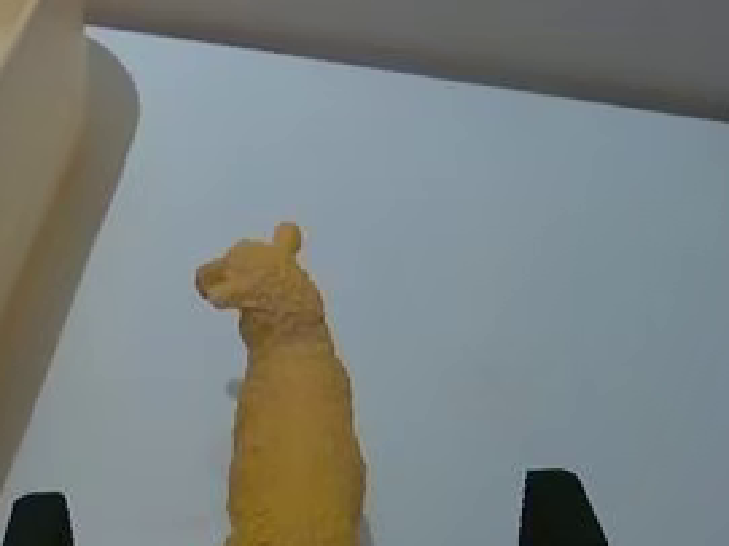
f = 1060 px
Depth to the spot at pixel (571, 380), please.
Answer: Estimated at 29.7cm.
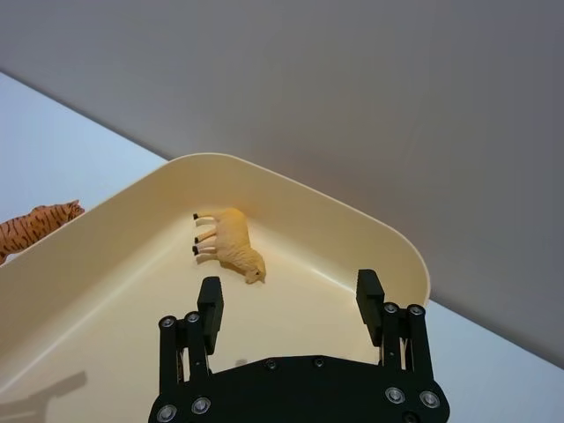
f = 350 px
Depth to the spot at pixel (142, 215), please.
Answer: Estimated at 30.9cm.
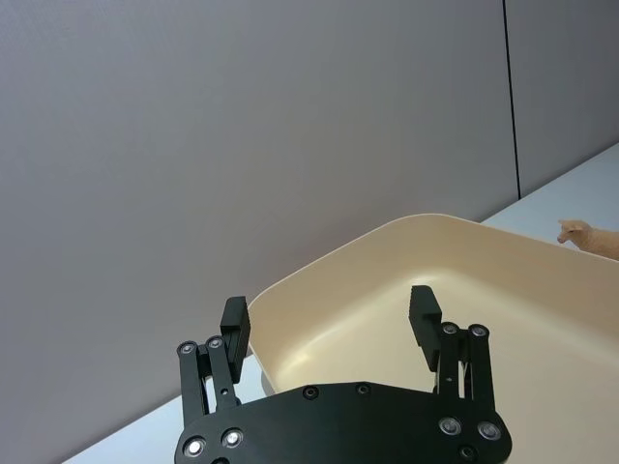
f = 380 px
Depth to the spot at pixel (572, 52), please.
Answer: Estimated at 53.4cm.
